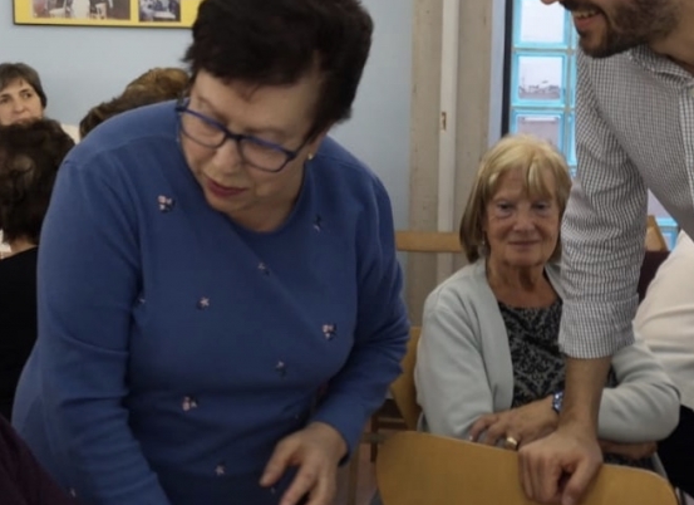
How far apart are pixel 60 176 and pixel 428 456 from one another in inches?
27.3

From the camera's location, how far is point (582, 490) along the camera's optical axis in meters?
1.70

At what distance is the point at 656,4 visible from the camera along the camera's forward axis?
1313 millimetres

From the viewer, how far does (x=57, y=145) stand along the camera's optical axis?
262 centimetres

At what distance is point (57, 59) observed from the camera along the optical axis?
524 centimetres

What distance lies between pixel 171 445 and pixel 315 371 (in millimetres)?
213

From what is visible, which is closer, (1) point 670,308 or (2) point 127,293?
(2) point 127,293

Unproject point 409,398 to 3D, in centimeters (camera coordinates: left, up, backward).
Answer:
(-14, -32, -265)

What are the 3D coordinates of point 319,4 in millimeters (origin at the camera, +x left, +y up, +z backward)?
(32, 291, -1424)

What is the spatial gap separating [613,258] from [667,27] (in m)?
0.49

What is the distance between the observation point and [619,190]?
1.71 m

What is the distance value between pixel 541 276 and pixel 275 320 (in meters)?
1.16

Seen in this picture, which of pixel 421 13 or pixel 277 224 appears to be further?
pixel 421 13

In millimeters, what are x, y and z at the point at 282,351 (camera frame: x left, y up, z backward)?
(83, -129, -1592)

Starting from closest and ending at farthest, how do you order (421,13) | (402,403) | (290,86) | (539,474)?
1. (290,86)
2. (539,474)
3. (402,403)
4. (421,13)

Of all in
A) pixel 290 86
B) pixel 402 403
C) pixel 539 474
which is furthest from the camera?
pixel 402 403

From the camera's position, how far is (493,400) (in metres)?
2.53

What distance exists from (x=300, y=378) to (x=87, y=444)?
0.29 metres

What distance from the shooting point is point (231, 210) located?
5.01 ft

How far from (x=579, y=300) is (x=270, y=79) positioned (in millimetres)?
612

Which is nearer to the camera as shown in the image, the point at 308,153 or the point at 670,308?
the point at 308,153

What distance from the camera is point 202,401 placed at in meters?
1.60

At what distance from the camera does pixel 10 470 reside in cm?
148
